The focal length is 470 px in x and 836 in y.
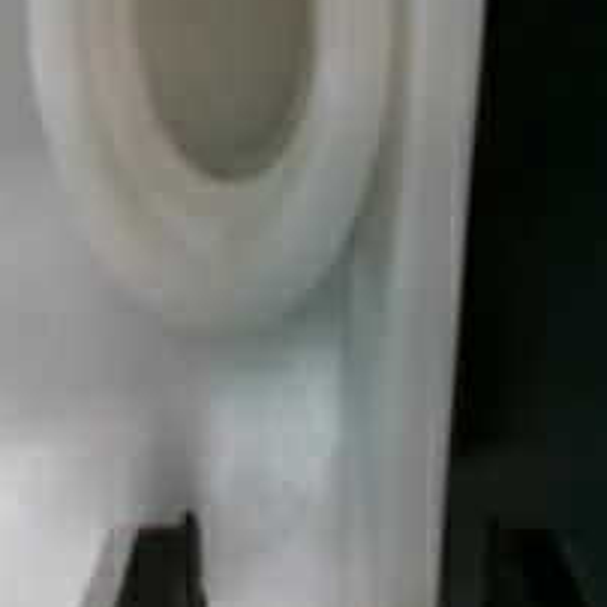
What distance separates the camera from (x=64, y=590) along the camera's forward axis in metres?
0.094

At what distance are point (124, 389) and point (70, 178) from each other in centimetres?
2.3

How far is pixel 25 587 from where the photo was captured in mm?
93

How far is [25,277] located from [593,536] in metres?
0.122

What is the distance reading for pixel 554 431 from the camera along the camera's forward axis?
10.2 centimetres

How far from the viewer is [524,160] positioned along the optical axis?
0.090 metres

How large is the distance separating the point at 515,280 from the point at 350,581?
0.049 meters

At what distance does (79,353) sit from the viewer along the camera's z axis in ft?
0.281

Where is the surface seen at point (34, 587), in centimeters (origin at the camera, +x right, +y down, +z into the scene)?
(-5.2, 3.1, 9.3)

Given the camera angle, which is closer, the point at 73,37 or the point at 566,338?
the point at 73,37

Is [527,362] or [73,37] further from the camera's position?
[527,362]

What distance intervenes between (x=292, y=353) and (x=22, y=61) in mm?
52

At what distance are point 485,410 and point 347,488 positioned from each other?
0.099ft

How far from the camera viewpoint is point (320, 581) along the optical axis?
0.333 ft

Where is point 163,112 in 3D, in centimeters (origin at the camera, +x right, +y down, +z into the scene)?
(-2.4, -1.8, 8.2)

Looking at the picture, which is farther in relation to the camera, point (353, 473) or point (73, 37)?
point (353, 473)

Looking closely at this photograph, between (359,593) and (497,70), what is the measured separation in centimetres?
6.6

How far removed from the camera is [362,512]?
99mm

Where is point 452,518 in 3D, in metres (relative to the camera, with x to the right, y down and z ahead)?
(0.031, 0.026, 0.100)

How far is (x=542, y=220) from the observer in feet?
0.302

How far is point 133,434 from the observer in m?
0.090
